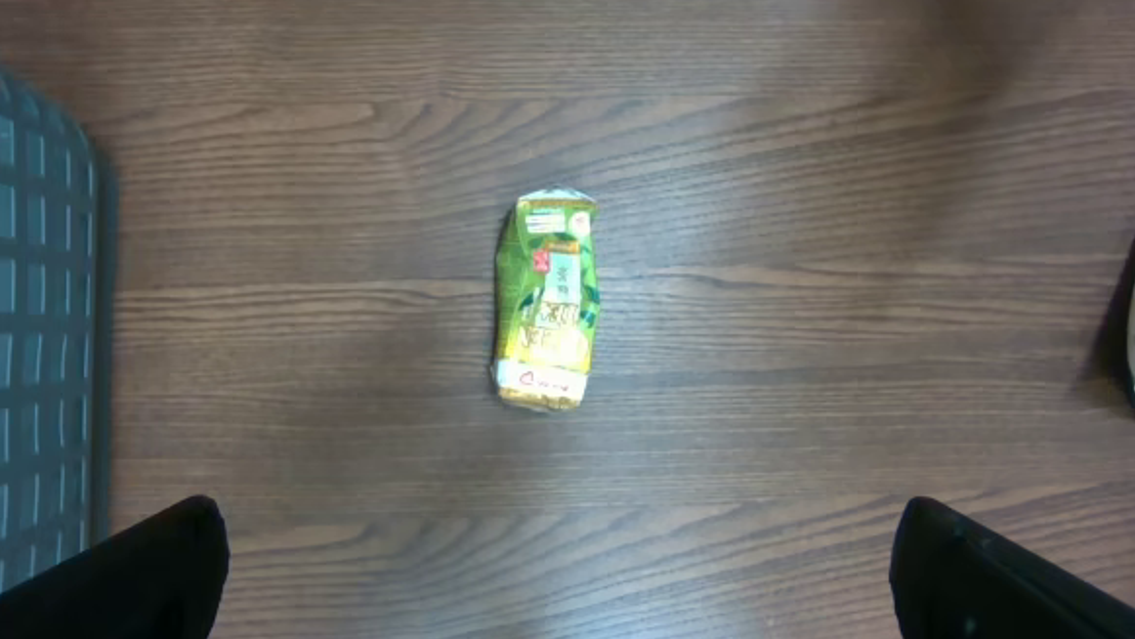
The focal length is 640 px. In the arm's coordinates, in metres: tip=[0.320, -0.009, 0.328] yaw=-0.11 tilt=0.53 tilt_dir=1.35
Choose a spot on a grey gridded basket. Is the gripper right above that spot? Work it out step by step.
Grey gridded basket: pixel (18, 188)
Spot straight below the gripper: (513, 396)
Gap right in the image ≈ -0.261 m
Gap up in the image ≈ 0.110 m
Image right, in the arm's axes = (cos(yaw), sin(yaw)) = (cos(-0.11), sin(-0.11)) = (0.994, -0.110)
Image up, in the arm's axes = (-sin(yaw), cos(yaw)) = (0.110, 0.994)
Move = gap right * image right + gap up * image up = -0.261 * (0.994, -0.110) + 0.110 * (0.110, 0.994) = (-0.247, 0.138) m
Target = tip + move = (0.320, -0.009) + (-0.247, 0.138) = (0.073, 0.129) m
Distance to move = sqrt((-0.247)^2 + 0.138^2) = 0.283 m
Lined up (within 0.02 m)? 0.283 >= 0.02, so no
